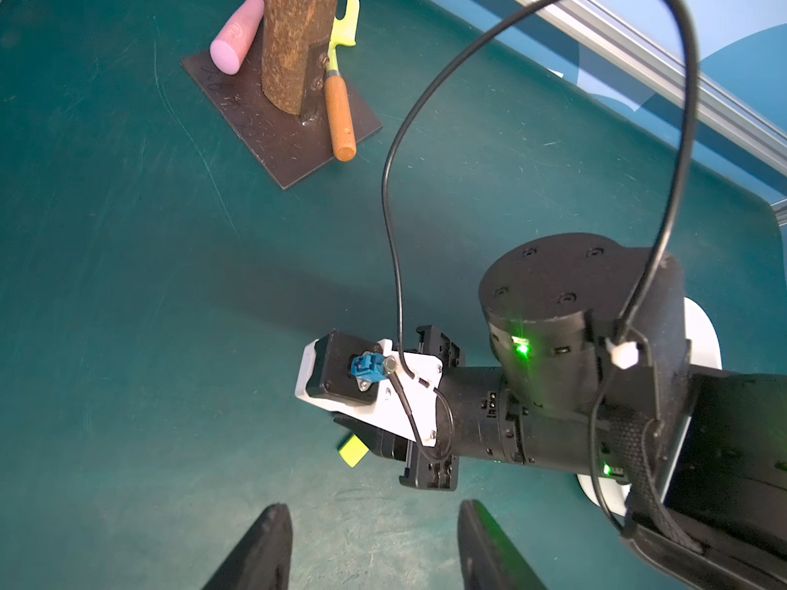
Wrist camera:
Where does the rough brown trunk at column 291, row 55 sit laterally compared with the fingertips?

Left by 0.071 m.

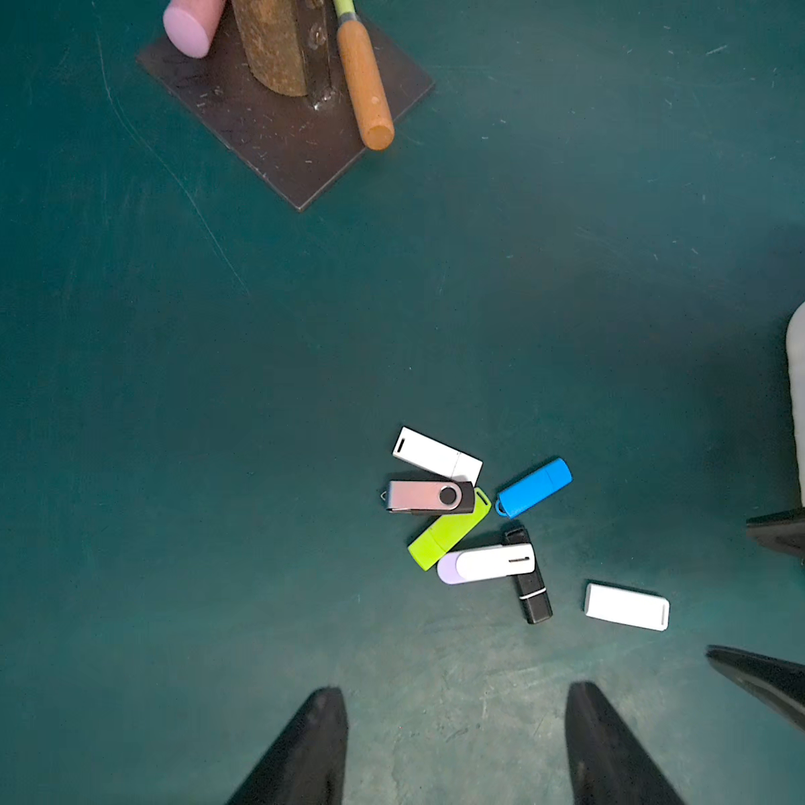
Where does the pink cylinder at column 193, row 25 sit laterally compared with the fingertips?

Left by 0.163 m.

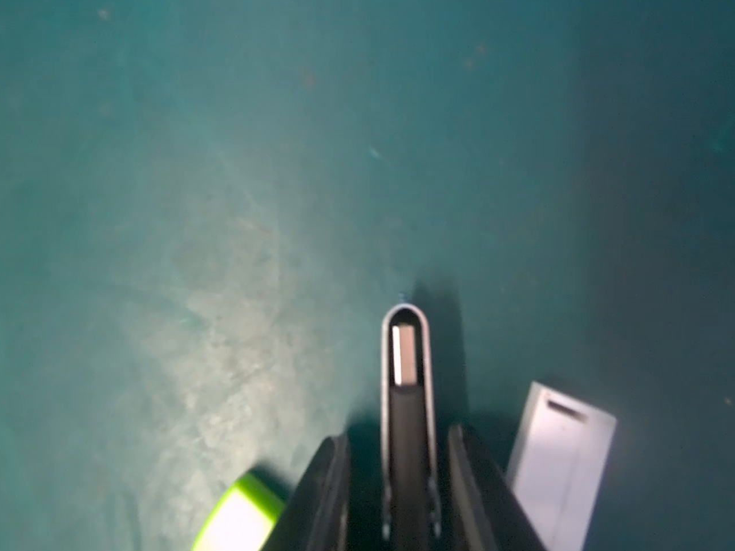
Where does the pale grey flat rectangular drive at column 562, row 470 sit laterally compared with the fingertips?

Right by 0.042 m.

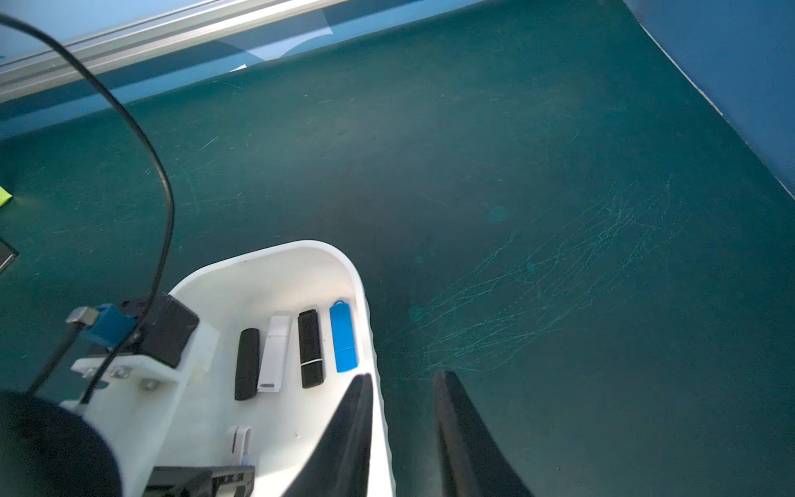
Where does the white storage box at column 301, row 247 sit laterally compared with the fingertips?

Left by 0.077 m.

